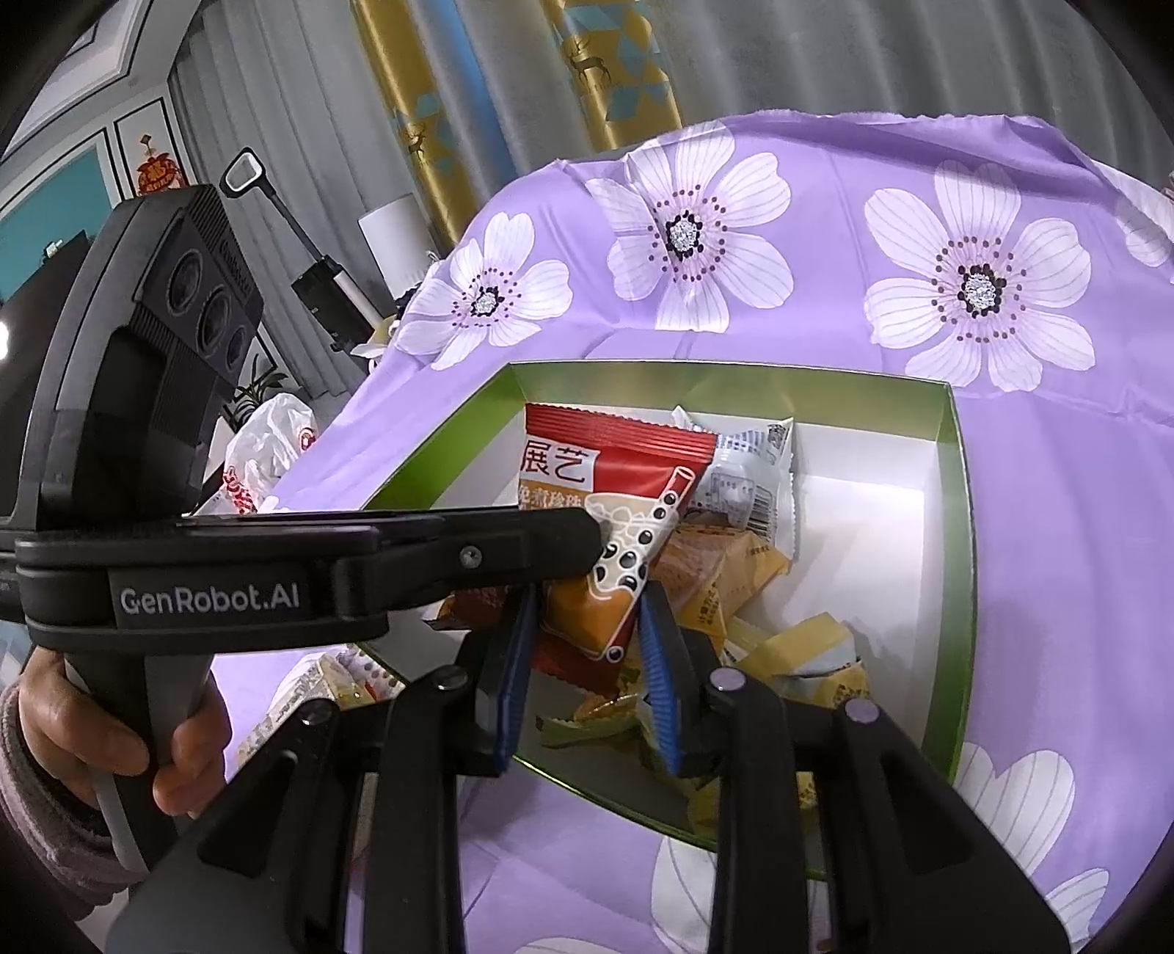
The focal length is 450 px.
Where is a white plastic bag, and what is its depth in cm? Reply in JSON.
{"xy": [279, 432], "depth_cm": 68.6}
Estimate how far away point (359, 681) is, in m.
0.212
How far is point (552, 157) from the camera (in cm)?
81.6
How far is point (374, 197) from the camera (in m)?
1.059
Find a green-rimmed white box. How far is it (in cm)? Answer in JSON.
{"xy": [882, 494], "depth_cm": 20.8}
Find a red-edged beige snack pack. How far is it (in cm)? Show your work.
Location: (633, 475)
Opposite edges: (573, 683), (622, 418)
Apparent size = sqrt((622 - 573)^2 + (683 - 418)^2) = 269 px
Real size: about 7.8 cm
Distance = focal length * real size / apparent size = 450 * 7.8 / 269 = 13.0 cm
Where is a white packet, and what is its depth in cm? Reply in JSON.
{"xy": [748, 485], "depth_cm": 19.7}
